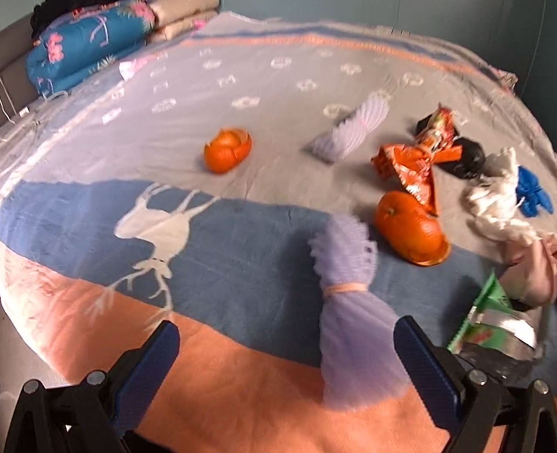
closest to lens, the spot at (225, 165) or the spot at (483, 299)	the spot at (483, 299)
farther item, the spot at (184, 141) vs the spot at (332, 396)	the spot at (184, 141)
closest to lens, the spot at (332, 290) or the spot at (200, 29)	the spot at (332, 290)
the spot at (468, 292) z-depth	18 cm
